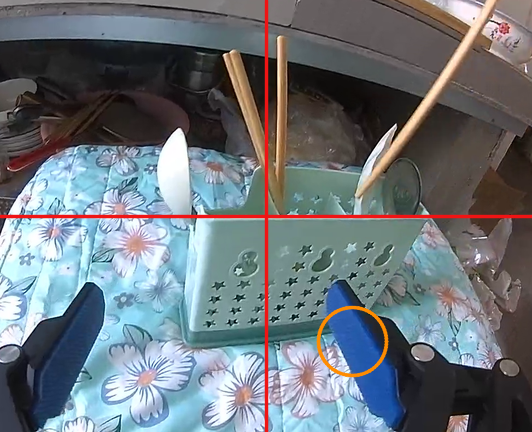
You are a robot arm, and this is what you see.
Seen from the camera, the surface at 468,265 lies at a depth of 30.2 inches.
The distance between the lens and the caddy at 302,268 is 9.6 inches.
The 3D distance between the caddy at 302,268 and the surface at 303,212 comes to 2.7 inches.
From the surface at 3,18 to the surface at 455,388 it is 17.0 inches.
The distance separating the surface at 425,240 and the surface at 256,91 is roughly 18.5 inches.
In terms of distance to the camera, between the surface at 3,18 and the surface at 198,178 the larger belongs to the surface at 198,178.
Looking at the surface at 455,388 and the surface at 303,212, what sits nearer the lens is the surface at 455,388.
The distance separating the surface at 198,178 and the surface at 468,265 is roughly 29.2 inches.
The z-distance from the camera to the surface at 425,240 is 17.9 inches.
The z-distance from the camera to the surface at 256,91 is 27.7 inches.
